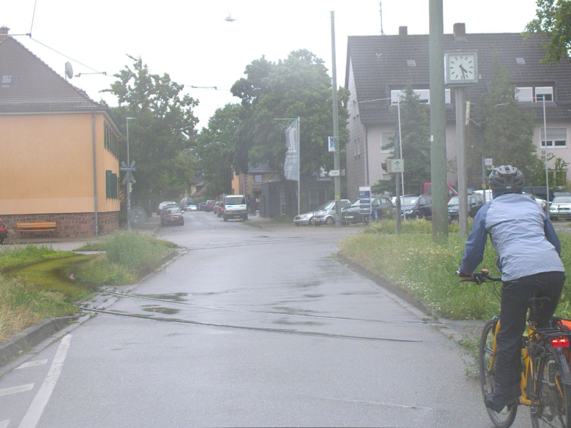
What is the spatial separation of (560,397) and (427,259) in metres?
13.7

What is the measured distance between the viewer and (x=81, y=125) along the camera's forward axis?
213 ft

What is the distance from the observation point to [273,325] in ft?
47.6

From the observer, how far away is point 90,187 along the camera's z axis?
64.9 meters

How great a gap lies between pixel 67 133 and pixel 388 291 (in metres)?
47.4

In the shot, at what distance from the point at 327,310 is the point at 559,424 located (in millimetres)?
9935

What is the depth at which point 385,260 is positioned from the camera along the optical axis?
23.5m

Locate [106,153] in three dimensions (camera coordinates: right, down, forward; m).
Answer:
(-9.47, -3.21, 64.98)

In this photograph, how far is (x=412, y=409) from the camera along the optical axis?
28.4 ft

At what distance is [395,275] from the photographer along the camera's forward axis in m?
21.1

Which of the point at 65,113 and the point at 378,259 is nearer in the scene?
the point at 378,259

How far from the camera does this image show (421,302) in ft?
54.7

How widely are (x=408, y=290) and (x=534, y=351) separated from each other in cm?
1131

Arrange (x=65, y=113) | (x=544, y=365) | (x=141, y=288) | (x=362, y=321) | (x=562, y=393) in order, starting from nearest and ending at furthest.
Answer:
1. (x=562, y=393)
2. (x=544, y=365)
3. (x=362, y=321)
4. (x=141, y=288)
5. (x=65, y=113)

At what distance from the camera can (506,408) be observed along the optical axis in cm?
706

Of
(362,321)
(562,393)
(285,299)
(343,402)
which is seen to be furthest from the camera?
(285,299)

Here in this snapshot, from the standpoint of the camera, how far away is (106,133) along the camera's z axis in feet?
213

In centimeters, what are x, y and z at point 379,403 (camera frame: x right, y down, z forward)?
(69, 139, 904)

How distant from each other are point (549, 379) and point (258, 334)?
729cm

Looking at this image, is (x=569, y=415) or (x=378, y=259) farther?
(x=378, y=259)

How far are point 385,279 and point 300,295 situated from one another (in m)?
2.86

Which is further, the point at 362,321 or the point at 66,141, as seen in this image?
the point at 66,141

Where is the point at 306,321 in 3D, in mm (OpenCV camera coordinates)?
(250, 1303, 14878)
